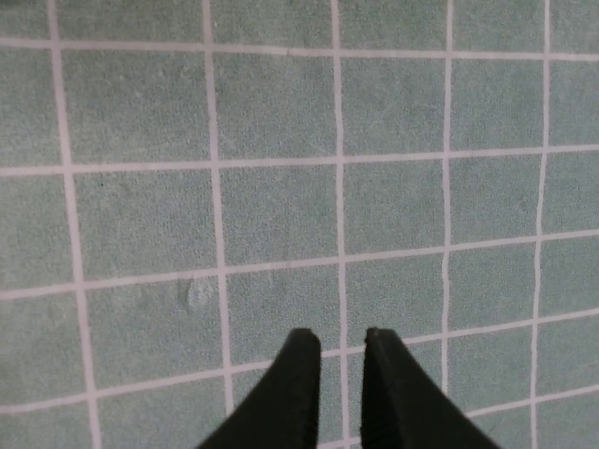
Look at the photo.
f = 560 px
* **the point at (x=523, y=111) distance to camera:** 0.235 meters
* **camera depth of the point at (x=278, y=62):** 0.203 meters
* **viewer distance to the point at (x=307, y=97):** 0.208 meters
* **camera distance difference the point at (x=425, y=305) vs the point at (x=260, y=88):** 0.032 meters
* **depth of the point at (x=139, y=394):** 0.206 meters
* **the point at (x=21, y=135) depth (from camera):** 0.183 meters
